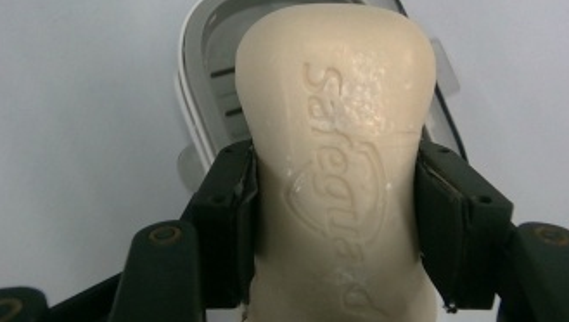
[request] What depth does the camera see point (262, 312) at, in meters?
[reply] 0.088 meters.
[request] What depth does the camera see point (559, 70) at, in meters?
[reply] 0.195 meters.
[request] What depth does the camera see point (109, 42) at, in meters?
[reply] 0.186 meters.
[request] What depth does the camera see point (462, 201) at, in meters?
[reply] 0.070 meters.
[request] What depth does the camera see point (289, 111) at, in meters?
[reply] 0.077 meters.
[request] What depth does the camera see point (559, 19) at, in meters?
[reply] 0.198 meters.
